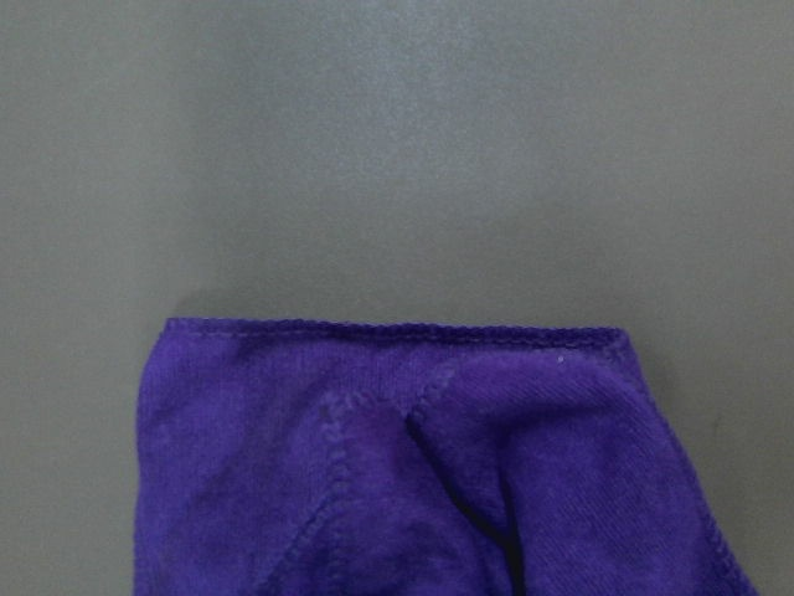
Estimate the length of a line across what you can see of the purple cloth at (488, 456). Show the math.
Actual size ≈ 14.9 cm
Endpoints: (139, 456), (686, 456)
Size in pixels = 686 − 139 = 547 px
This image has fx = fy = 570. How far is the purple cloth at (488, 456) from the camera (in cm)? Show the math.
Depth = focal length × actual size ÷ size in pixels = 570 × 14.9 ÷ 547 = 15.5 cm
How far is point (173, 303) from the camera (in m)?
0.18
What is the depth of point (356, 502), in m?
0.14
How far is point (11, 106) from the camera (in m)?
0.18
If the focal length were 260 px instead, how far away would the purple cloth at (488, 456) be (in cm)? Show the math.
Depth = focal length × actual size ÷ size in pixels = 260 × 14.9 ÷ 547 = 7.1 cm
